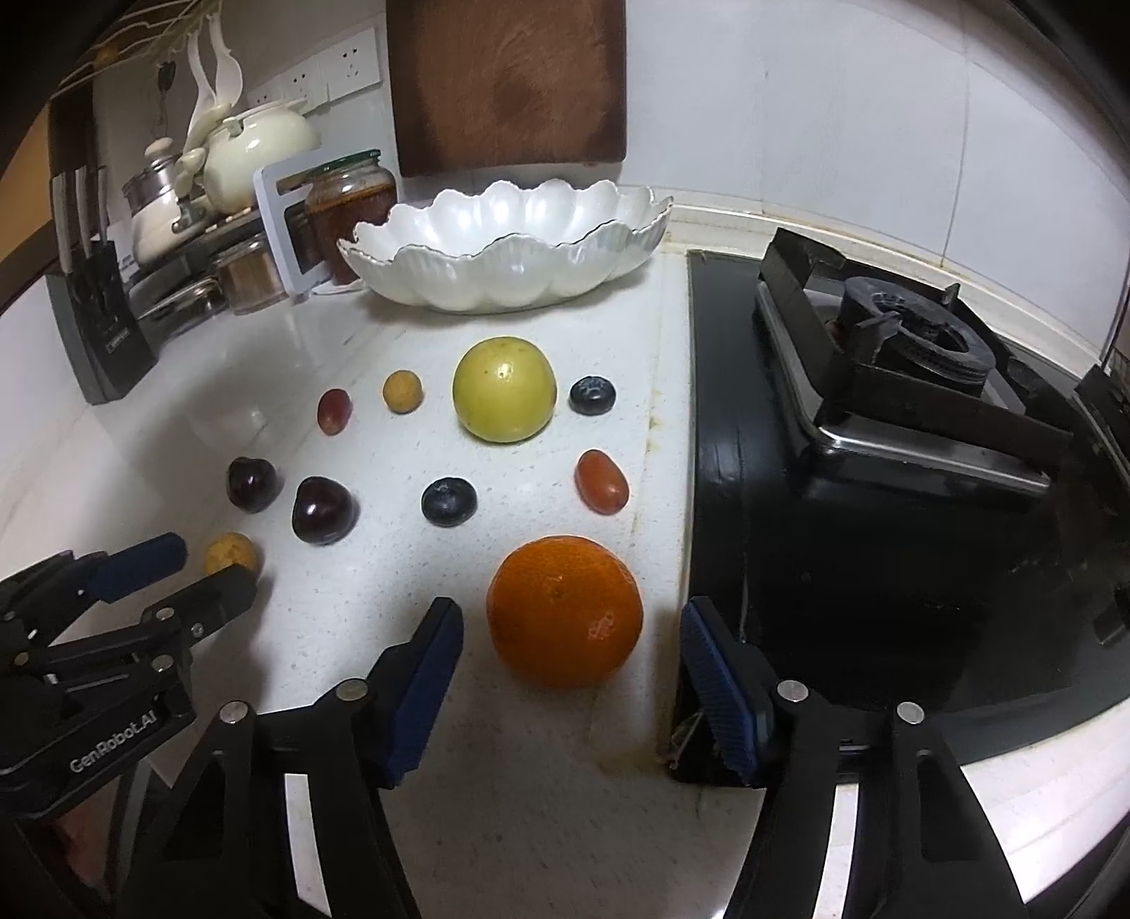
### Find the true width of the green round fruit. In m, please. Number only.
0.05

### Which is farther away in this picture, the green round fruit or the white scalloped bowl?
white scalloped bowl

